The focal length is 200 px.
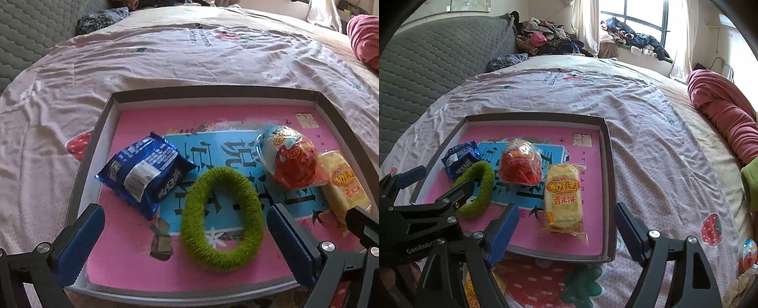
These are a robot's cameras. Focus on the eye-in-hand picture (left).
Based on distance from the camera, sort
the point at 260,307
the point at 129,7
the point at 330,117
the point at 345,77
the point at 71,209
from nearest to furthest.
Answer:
the point at 260,307, the point at 71,209, the point at 330,117, the point at 345,77, the point at 129,7

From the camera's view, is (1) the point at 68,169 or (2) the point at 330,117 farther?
(2) the point at 330,117

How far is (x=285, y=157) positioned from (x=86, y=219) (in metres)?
0.144

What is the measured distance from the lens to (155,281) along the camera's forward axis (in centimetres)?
12.4

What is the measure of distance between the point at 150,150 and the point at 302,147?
0.133 metres

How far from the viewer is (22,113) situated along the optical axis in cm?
26.5

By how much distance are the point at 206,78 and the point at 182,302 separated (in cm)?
29.9

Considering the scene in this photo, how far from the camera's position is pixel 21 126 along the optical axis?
243 millimetres

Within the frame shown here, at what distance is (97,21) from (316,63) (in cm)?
97.4

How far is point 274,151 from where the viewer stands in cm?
15.0

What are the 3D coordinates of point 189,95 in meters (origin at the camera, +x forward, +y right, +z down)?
(0.246, 0.000, -0.076)

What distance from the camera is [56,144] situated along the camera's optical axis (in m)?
0.216

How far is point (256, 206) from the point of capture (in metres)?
0.143

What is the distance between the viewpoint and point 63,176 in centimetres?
18.7

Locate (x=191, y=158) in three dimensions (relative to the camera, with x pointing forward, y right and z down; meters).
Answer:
(0.201, 0.003, 0.005)

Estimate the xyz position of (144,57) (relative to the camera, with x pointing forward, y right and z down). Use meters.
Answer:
(0.358, -0.093, -0.197)

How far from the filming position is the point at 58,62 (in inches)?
15.81

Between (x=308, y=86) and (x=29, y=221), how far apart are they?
455mm

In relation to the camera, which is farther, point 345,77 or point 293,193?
point 345,77

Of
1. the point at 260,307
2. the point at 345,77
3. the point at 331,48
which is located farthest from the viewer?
the point at 331,48

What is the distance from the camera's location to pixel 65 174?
0.189 m

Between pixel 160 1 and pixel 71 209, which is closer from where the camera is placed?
pixel 71 209

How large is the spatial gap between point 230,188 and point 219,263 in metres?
0.066
